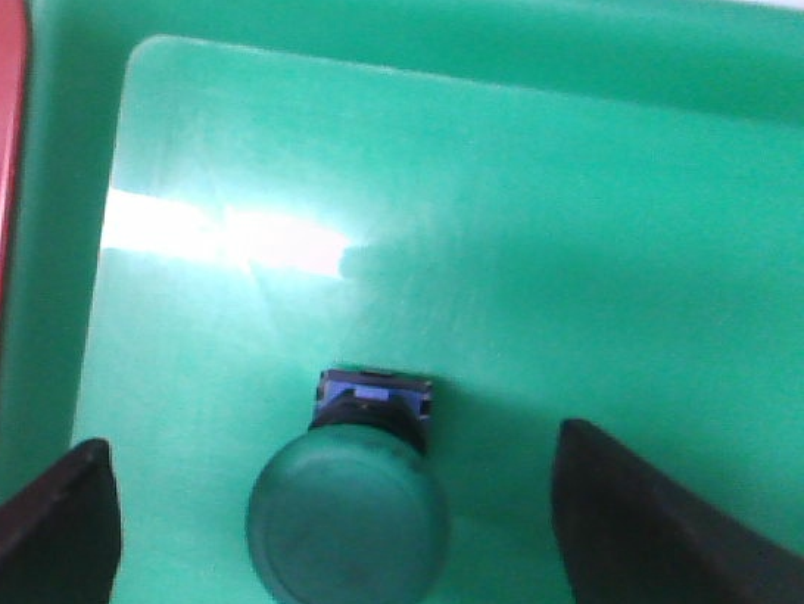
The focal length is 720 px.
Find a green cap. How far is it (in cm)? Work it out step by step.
Location: (348, 510)
Endpoints: (248, 527), (448, 527)
Span in pixels = 448 - 248 = 200 px
Actual span ≈ 3.8 cm
Distance from the camera = focal length · actual span / span in pixels = 720 · 3.8 / 200 = 13.7 cm
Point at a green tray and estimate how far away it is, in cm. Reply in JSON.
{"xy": [514, 189], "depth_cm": 20.5}
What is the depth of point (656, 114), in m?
0.199
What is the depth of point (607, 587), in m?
0.097
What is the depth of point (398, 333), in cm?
20.9
